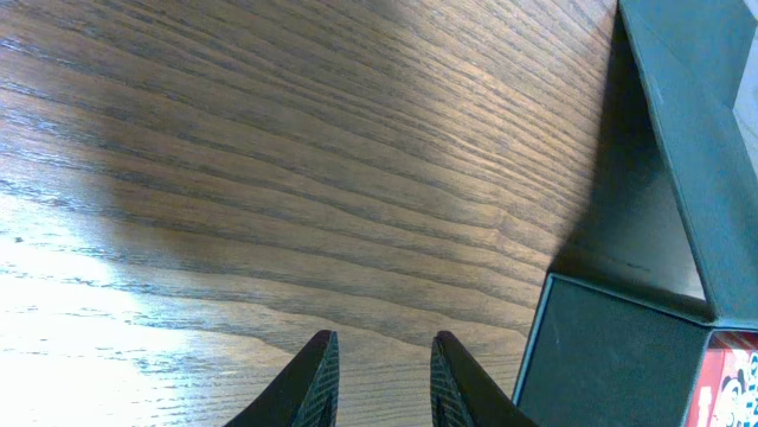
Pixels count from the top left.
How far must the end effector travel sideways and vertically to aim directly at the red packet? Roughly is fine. Right by 170 millimeters, down by 92 millimeters.
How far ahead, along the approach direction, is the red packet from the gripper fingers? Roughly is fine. 58 millimeters.
